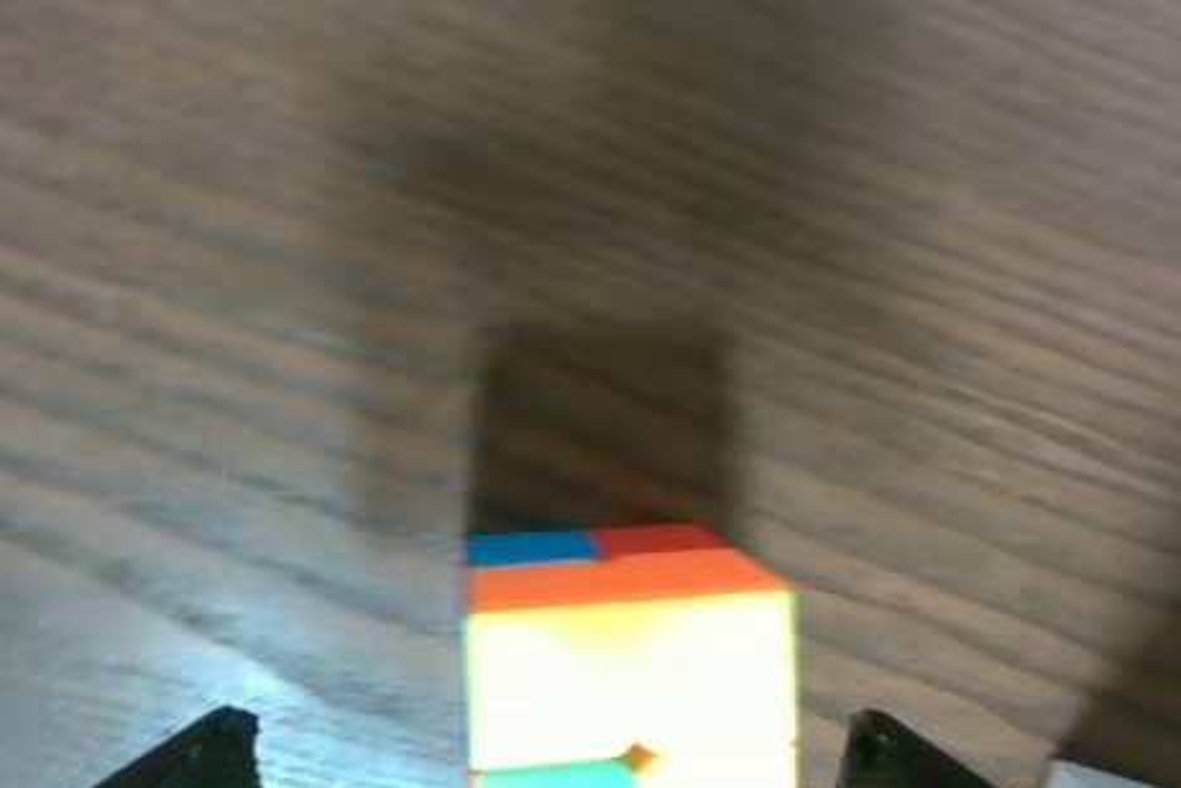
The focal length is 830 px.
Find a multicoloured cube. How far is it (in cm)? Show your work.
Position in the image: (627, 622)
Edge pixels: (471, 728), (795, 710)
Apparent size = sqrt((795 - 471)^2 + (728 - 710)^2) = 324 px
Actual size: about 4.9 cm
Depth = focal length * actual size / apparent size = 830 * 4.9 / 324 = 12.6 cm
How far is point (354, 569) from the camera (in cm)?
16.7
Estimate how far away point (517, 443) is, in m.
0.167
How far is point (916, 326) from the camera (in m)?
0.173
